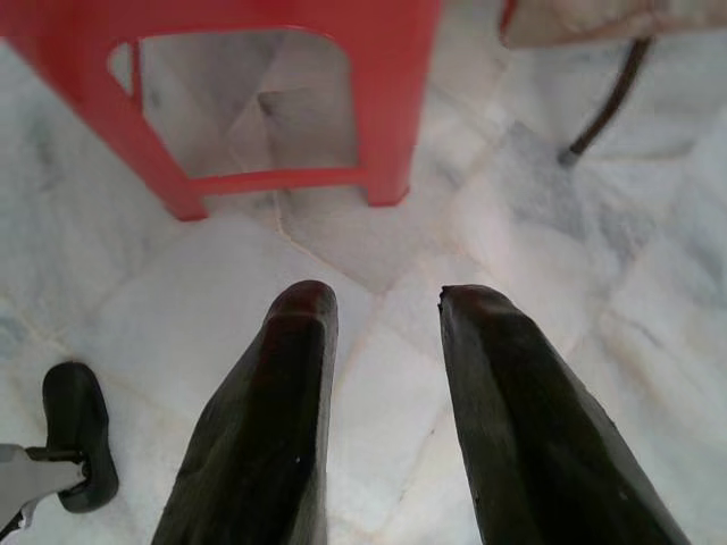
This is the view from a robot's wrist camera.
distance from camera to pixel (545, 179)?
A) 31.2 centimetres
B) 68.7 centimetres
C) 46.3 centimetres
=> B
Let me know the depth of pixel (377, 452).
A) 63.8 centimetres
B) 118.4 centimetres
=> A
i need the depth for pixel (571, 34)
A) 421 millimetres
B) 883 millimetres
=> A
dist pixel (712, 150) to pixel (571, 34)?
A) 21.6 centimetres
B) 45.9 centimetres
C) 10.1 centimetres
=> B
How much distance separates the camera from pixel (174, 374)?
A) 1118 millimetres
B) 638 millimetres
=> B
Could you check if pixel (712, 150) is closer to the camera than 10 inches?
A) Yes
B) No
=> B
